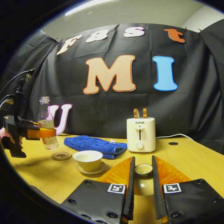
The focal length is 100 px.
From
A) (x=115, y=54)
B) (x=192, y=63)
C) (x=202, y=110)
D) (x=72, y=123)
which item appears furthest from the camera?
(x=72, y=123)

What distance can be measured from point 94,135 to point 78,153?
51.5 centimetres

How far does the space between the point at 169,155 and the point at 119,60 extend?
0.78 meters

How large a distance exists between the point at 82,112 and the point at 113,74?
0.41 m

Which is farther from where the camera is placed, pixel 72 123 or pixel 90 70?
pixel 72 123

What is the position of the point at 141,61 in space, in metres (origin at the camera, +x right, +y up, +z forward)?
(0.192, 0.440, 0.645)

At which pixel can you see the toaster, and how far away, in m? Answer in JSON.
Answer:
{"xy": [141, 134], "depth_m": 0.399}

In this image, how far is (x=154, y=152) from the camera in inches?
15.25

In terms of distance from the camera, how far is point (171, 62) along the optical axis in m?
0.57

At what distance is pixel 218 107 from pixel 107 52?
39.01 inches

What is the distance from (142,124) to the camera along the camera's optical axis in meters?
0.40

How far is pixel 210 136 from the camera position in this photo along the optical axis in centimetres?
41.3

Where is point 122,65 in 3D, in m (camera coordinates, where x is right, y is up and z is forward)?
(0.054, 0.391, 0.681)

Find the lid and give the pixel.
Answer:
(143, 169)

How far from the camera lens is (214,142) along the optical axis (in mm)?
372

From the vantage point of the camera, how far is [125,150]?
0.47 m

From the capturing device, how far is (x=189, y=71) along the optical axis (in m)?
0.51

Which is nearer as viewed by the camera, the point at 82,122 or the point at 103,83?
the point at 103,83

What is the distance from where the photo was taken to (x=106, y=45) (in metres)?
0.74
